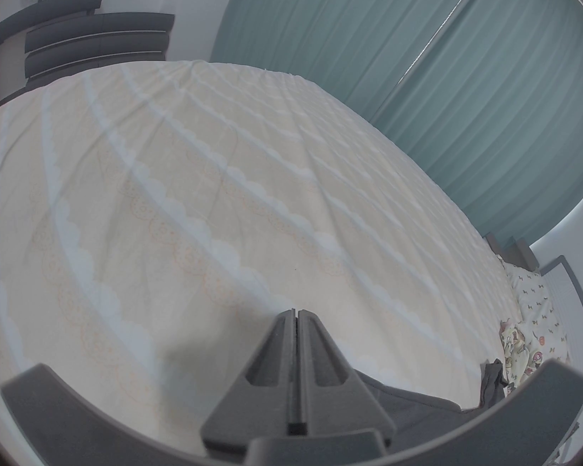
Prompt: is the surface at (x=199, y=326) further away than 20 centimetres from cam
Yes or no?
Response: No.

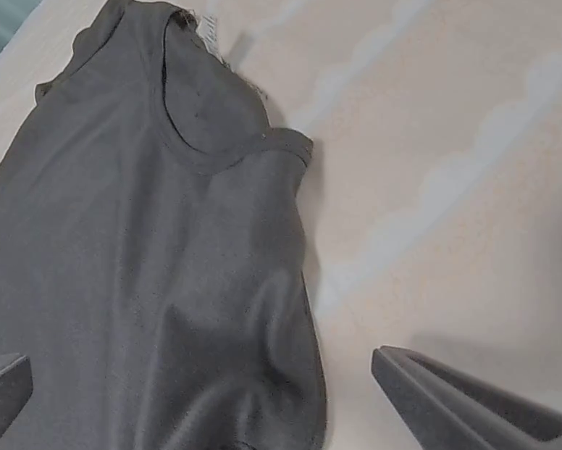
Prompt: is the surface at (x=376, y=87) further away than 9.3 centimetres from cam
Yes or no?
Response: Yes.

